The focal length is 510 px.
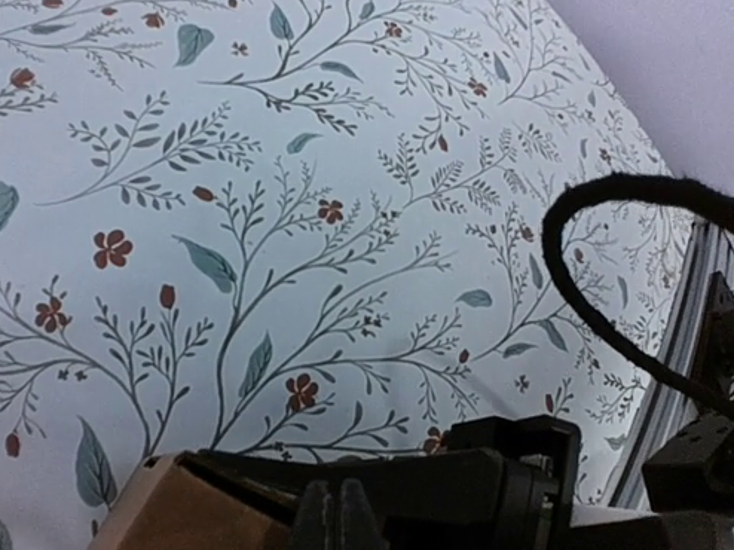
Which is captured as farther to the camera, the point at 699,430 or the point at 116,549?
the point at 699,430

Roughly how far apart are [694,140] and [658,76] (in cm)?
9.2

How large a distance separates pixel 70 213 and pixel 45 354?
5.7 cm

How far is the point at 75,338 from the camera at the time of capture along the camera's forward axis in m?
0.163

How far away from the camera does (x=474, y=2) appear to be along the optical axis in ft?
1.322

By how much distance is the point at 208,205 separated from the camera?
0.209 meters

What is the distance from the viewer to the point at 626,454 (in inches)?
12.08

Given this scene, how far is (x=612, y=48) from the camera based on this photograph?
20.89 inches

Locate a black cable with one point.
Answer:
(635, 341)

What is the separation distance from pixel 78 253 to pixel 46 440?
0.237 ft

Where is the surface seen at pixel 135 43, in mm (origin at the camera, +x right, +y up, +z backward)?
(-114, 114, -214)

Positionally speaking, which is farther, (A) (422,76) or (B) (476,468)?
(A) (422,76)

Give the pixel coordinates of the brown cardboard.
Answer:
[167, 547]

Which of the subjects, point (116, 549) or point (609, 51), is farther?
point (609, 51)

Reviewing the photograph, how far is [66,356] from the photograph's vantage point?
0.159 m

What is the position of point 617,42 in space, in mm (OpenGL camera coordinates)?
(311, 277, -523)

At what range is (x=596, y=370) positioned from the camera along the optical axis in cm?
31.3

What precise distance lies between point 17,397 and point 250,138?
0.509 feet

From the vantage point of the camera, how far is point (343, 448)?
0.676 ft
